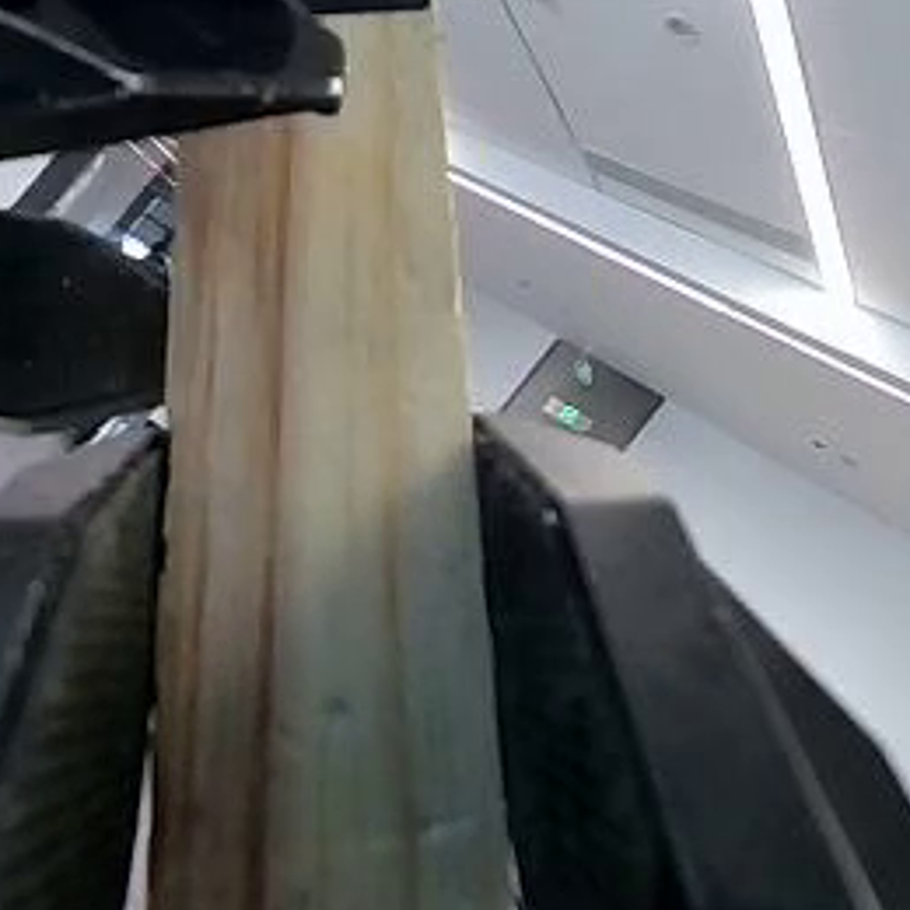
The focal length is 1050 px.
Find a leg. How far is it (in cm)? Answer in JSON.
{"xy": [295, 666], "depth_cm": 8.6}
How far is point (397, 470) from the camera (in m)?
0.092
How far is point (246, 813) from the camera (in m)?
0.082
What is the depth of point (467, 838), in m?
0.081
